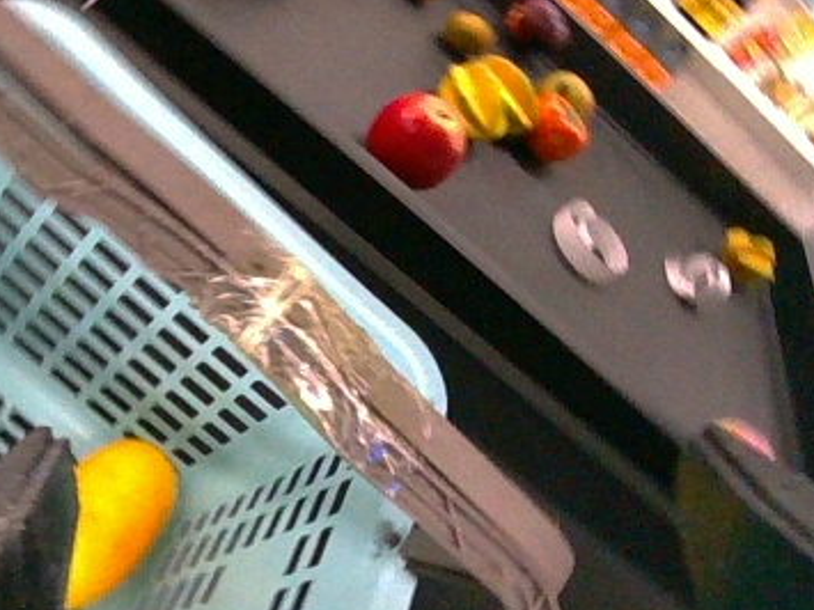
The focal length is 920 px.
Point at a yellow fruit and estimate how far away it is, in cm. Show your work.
Pixel: (127, 478)
Opposite edges: (119, 584), (130, 438)
Size in pixels = sqrt((130 - 119)**2 + (584 - 438)**2) = 146 px
Actual size ~ 7.9 cm
Distance from the camera = focal length * actual size / size in pixels = 920 * 7.9 / 146 = 49.8 cm
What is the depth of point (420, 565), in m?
0.363
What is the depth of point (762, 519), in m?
0.084
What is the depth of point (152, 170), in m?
0.228
